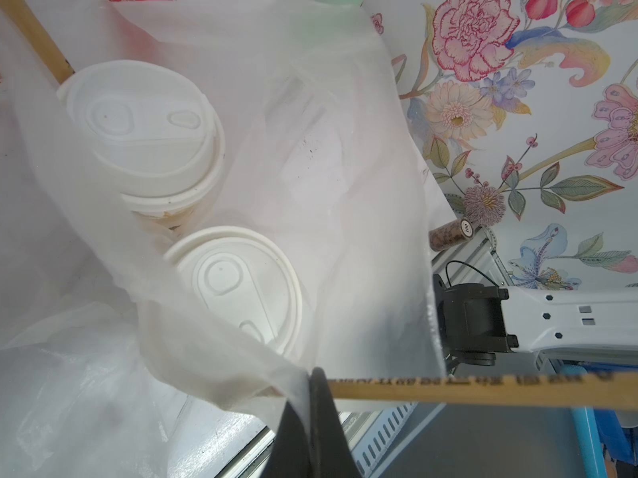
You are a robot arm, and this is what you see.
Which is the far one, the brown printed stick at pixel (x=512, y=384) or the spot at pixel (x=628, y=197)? The more distant is the spot at pixel (x=628, y=197).
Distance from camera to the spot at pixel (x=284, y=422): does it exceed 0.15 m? no
